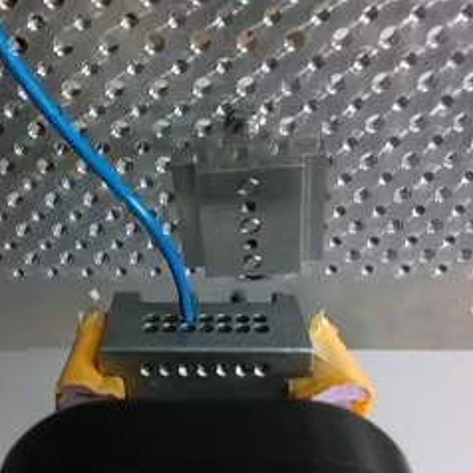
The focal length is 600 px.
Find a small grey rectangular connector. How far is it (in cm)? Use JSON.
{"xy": [231, 356], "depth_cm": 12.5}
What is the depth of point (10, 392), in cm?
42.5
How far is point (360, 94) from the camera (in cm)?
27.4
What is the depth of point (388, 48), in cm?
26.0
